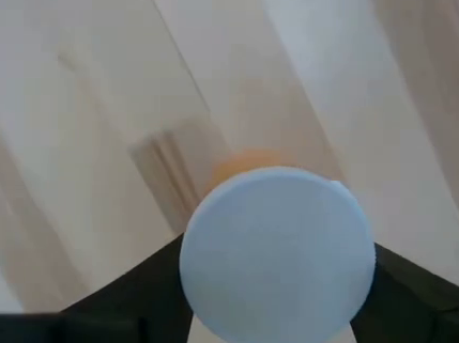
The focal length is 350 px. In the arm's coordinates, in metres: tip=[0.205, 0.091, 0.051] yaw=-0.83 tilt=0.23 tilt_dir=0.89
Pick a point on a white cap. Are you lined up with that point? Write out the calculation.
White cap: at (277, 261)
Going straight down, the gripper lands at: (267, 245)
Gap right in the picture ~ 0.000 m
Gap up in the picture ~ 0.006 m, after correcting for the viewing angle (in raw pixels, the point is below the landing spot)
Picture right, in the arm's axes = (cos(yaw), sin(yaw)) = (cos(-0.83), sin(-0.83)) = (0.675, -0.738)
Picture up, in the arm's axes = (-sin(yaw), cos(yaw)) = (0.738, 0.675)
Move = gap right * picture right + gap up * picture up = 0.000 * (0.675, -0.738) + 0.006 * (0.738, 0.675) = (0.004, 0.004) m
Target = tip + move = (0.205, 0.091) + (0.004, 0.004) = (0.209, 0.095) m
Distance to move = sqrt(0.004**2 + 0.004**2) = 0.006 m
Lined up (within 0.02 m)? 0.006 < 0.02, so yes
